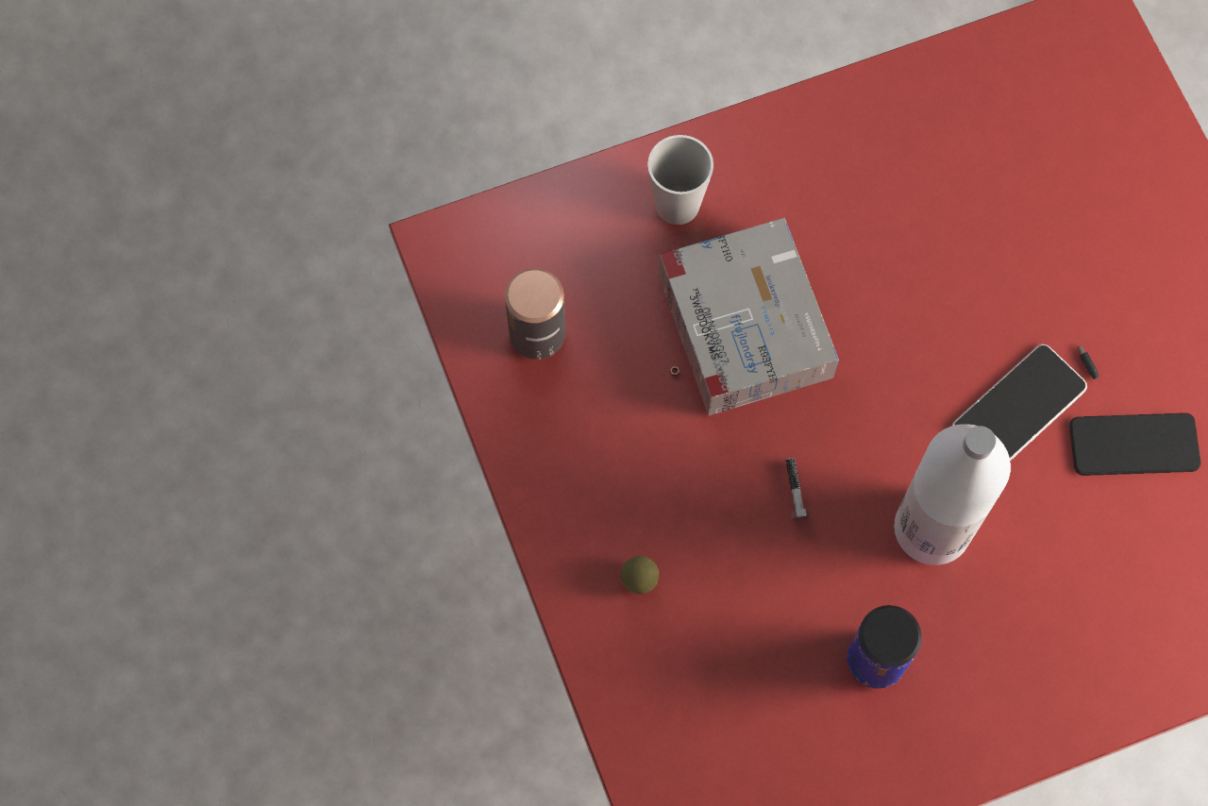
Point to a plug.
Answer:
(1088, 362)

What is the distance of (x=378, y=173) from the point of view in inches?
136.12

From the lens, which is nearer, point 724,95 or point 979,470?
point 979,470

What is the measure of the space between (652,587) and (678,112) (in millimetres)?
1415

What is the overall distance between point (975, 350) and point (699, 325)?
0.331 meters

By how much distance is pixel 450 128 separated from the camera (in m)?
3.485

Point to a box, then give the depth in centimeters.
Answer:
(746, 316), 233.9 centimeters

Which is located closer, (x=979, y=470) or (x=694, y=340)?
(x=979, y=470)

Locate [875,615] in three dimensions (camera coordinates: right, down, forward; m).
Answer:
(0.287, 0.225, 2.160)

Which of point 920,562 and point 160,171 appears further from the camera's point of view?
point 160,171

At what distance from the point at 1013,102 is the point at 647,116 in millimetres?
1087

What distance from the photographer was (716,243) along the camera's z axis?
2369mm

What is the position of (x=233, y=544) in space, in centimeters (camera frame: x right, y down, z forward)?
(-58.7, 22.3, 324.0)

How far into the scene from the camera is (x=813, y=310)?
2.342 metres

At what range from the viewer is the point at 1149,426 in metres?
2.351

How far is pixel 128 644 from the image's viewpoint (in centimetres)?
318.5

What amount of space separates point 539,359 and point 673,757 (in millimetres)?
487

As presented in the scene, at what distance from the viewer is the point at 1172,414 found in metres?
2.356

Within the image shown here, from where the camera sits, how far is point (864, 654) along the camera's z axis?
2.160m
